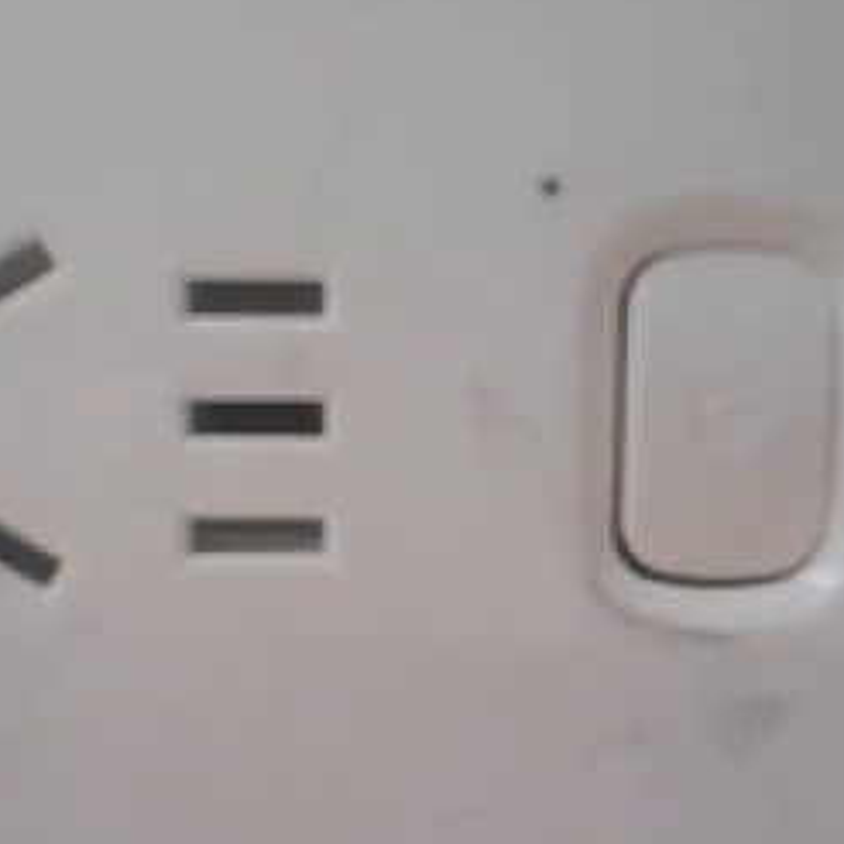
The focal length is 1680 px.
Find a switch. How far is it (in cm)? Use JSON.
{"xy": [729, 409], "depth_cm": 8.4}
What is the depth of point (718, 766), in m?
0.087
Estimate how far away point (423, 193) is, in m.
0.086
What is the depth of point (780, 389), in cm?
8.4
